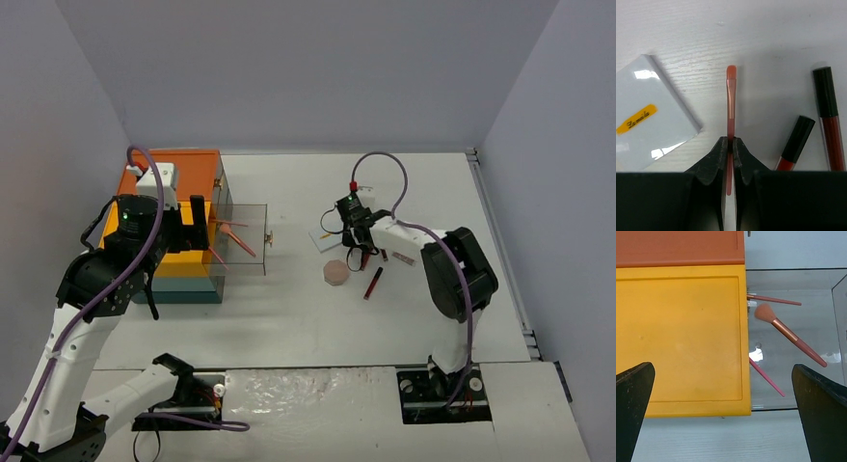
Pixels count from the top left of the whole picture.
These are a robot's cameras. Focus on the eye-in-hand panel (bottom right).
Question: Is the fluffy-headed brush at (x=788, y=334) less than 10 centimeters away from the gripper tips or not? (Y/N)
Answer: N

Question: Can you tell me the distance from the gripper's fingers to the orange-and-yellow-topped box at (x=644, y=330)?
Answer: 0.137 meters

